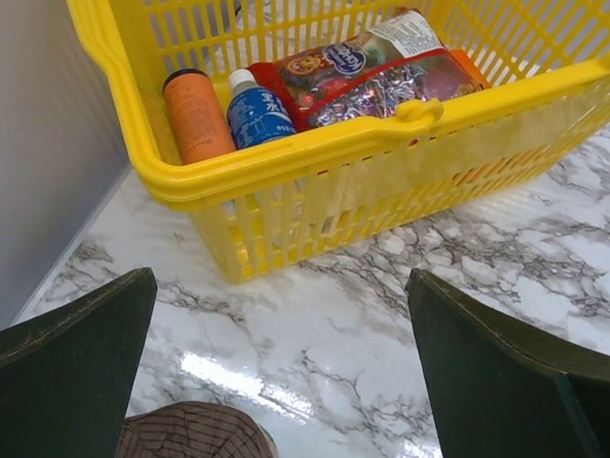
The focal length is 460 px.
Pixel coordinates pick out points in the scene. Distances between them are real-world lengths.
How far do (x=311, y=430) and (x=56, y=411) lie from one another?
13.05 inches

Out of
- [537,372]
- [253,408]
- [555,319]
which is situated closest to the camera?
[537,372]

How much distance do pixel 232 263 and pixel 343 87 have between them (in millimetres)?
231

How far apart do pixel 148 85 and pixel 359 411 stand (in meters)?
0.38

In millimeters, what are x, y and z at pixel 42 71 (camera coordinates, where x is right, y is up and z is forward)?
(-224, 134, 381)

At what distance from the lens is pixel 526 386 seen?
76mm

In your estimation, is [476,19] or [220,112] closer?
[220,112]

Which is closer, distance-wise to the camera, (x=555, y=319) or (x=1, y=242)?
(x=1, y=242)

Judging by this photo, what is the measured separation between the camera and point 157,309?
0.42 meters

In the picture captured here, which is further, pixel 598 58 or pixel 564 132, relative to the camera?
pixel 564 132

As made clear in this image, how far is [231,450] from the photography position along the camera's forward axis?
0.27 m

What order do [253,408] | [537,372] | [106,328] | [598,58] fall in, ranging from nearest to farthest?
[537,372], [106,328], [598,58], [253,408]

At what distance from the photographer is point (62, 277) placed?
1.417 feet

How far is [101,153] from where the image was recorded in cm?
48.5

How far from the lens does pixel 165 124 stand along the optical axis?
474mm

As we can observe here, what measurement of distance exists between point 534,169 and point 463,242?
10.5cm

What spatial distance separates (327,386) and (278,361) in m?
0.05

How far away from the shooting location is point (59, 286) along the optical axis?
42.8 cm

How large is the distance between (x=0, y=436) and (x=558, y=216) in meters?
0.55

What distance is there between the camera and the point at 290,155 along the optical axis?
223mm

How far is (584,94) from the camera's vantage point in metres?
0.33

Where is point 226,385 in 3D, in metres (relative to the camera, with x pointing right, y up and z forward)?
(-0.069, -0.137, 0.399)

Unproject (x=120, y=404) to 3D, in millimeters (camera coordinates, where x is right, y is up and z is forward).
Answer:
(-50, -48, 123)
